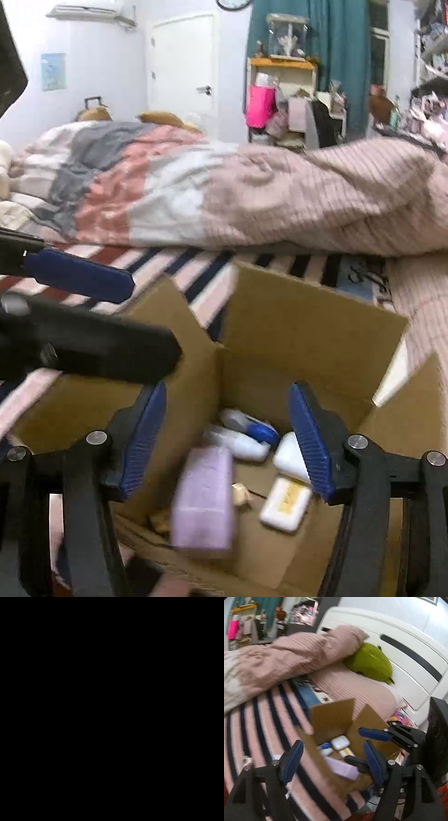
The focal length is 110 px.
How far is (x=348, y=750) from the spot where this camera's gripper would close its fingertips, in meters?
0.221

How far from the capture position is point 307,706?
436 millimetres

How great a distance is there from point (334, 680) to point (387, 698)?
28.6 centimetres

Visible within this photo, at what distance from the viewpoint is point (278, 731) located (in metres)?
0.314

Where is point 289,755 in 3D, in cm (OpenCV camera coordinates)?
(-4.4, 4.4, 8.6)

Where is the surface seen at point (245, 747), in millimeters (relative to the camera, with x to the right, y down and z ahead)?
(-285, 118, 226)

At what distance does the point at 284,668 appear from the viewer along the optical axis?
376mm

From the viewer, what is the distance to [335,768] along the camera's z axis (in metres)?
0.246

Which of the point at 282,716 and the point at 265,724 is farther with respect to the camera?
the point at 282,716

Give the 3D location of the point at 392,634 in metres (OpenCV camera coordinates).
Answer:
(0.411, -0.547, 0.543)

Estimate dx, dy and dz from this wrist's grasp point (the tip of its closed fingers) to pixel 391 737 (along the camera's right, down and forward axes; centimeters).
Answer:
(10.4, 1.0, 3.6)

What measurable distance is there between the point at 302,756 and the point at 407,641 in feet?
2.844

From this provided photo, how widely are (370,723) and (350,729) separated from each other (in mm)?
75

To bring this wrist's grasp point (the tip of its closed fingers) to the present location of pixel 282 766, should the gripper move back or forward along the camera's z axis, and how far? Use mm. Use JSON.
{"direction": "back", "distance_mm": 59}

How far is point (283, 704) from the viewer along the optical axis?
40.4 cm

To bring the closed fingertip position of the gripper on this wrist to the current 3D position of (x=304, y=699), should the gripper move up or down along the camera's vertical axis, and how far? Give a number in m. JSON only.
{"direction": "up", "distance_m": 0.086}

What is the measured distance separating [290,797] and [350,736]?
0.863 ft

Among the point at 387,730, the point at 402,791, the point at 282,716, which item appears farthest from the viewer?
the point at 282,716

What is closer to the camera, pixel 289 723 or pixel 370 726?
pixel 370 726

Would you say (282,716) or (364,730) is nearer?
(364,730)

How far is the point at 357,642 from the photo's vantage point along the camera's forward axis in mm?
520

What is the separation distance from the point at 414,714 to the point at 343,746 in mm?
565

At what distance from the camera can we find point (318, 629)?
108.6 cm

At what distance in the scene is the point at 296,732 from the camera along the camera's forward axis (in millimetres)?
336

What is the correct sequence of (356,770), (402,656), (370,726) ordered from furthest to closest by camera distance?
(402,656) → (370,726) → (356,770)

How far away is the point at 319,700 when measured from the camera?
0.484 m

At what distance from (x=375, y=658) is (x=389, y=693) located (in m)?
0.223
